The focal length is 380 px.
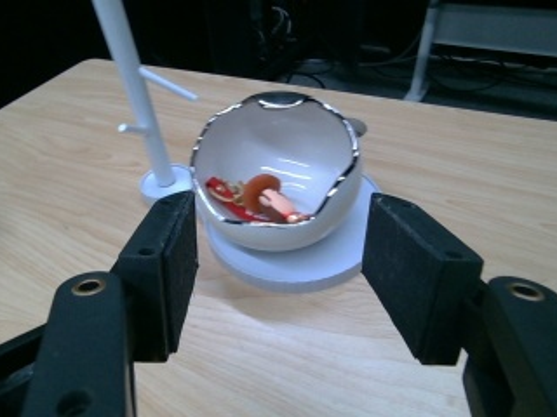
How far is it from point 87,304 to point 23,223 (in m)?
0.411

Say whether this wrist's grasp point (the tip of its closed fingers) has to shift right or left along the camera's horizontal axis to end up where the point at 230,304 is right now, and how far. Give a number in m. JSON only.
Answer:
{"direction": "left", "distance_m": 0.039}

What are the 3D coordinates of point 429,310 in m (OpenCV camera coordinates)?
(0.030, 0.020, 0.077)

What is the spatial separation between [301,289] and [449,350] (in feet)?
0.748

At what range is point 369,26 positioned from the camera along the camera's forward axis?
2.001 metres

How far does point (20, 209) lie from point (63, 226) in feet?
0.244

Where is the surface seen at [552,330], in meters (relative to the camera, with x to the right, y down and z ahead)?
(0.041, 0.019, 0.060)

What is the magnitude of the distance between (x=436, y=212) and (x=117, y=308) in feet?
1.148

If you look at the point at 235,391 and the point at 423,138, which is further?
the point at 423,138

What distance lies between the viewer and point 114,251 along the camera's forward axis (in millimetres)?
353

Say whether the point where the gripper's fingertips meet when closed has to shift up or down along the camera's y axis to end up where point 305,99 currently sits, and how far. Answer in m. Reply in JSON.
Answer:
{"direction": "up", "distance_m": 0.092}

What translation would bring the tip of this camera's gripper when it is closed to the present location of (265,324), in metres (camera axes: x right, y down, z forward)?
(-0.011, 0.083, 0.178)

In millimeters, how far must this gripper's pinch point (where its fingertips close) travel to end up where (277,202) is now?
194

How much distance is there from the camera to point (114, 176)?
1.433 ft

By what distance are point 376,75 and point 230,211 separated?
5.732 feet

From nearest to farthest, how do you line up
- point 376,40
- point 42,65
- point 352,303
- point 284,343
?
point 284,343 < point 352,303 < point 42,65 < point 376,40

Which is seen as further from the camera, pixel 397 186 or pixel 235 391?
pixel 397 186

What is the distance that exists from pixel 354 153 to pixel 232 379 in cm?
18.4

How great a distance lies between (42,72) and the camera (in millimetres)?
985

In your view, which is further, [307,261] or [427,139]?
[427,139]

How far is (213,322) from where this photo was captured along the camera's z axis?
0.294 metres

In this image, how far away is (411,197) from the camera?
1.248 ft

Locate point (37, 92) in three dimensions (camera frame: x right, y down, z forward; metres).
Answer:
(-0.414, -0.199, 0.616)

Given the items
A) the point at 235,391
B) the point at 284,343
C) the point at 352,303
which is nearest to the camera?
the point at 235,391

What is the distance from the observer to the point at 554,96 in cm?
166.1

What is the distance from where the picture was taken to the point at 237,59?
1.615 meters

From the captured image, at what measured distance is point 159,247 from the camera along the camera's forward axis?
0.238ft
